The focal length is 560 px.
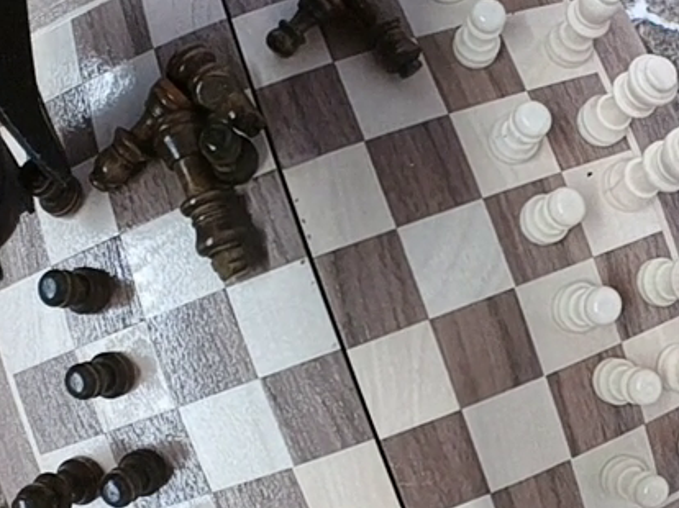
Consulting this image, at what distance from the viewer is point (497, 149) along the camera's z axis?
0.573 feet

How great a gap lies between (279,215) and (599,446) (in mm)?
131

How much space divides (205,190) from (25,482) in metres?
0.13

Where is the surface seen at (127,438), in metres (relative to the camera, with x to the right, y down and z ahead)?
(-0.073, 0.061, 0.175)

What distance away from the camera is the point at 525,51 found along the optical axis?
183 mm

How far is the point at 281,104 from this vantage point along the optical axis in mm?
184

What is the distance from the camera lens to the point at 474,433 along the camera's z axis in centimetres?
16.9

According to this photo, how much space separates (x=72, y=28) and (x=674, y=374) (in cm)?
25.2

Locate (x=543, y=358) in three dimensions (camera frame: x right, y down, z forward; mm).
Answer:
(66, 33, 171)

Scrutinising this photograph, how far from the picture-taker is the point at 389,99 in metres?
0.18

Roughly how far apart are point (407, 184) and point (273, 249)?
0.05 m

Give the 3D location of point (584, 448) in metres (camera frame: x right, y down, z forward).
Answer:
(0.082, 0.064, 0.167)

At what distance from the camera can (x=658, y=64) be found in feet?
0.43

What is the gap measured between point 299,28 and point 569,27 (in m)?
0.09

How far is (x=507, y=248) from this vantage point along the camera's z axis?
0.577 feet

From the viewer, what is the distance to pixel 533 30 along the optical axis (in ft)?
0.60

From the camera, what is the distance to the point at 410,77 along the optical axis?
18.3cm

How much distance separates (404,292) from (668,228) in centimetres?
9.7
